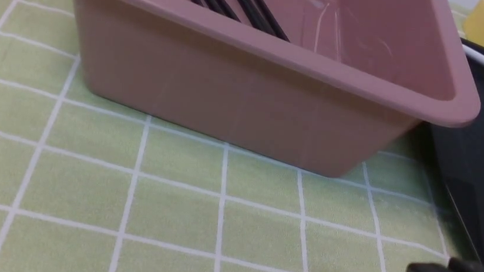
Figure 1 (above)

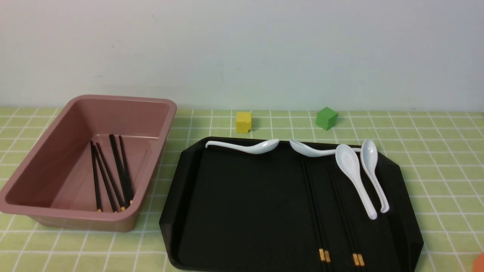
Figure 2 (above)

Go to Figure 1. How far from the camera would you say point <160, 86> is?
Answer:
283 millimeters
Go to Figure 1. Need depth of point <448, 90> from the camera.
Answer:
279 millimeters
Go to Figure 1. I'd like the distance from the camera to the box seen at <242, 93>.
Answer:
274 millimeters
